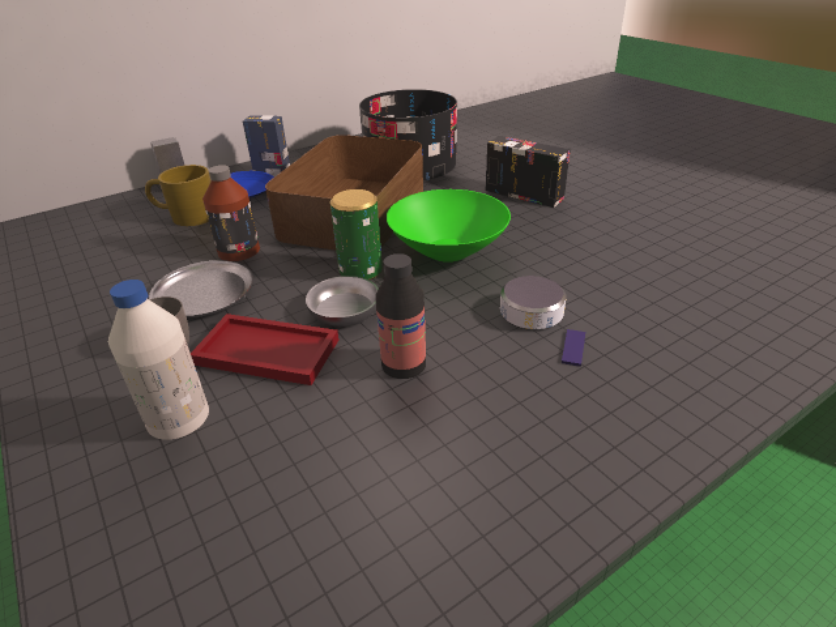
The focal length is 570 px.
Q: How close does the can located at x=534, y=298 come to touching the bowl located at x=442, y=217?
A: 7cm.
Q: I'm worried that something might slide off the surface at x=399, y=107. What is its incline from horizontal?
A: 90 degrees.
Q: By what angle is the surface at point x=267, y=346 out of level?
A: 0 degrees.
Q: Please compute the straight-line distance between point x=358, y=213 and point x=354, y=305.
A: 13cm.
